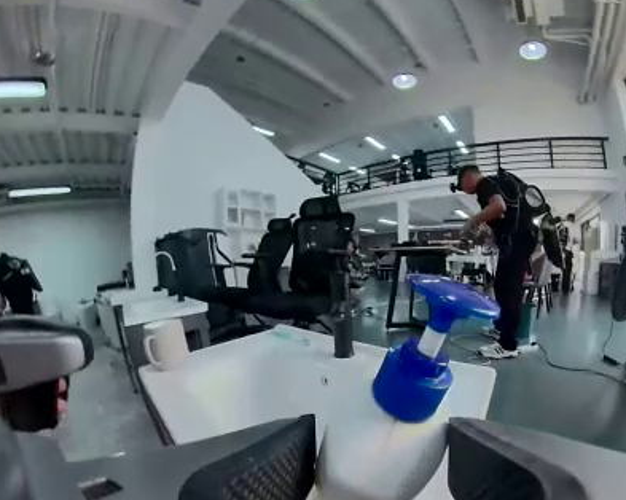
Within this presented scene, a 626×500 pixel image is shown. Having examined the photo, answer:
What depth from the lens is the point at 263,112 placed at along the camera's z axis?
25.285ft

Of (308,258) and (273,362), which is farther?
(308,258)

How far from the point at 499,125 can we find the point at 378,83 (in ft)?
11.854

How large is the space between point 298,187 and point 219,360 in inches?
194.13

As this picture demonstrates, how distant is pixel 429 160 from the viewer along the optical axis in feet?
19.935

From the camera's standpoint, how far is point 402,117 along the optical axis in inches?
247.60

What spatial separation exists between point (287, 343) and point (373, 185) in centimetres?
744.7

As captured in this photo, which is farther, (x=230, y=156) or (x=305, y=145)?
(x=305, y=145)

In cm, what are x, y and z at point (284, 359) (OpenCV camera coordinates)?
(-7.1, 23.4, 49.8)

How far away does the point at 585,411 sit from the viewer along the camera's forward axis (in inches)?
18.53

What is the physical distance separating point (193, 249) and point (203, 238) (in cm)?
15.8

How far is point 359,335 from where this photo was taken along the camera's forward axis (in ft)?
6.658

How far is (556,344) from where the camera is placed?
3.862ft

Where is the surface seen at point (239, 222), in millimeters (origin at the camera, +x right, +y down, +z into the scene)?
(-1186, -461, 4032)

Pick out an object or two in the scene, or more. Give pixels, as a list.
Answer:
- pump (422, 352)
- bottle (371, 460)

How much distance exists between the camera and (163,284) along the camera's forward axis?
7.619 feet

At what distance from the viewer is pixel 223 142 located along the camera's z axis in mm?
4042

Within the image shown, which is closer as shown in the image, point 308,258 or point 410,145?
point 308,258
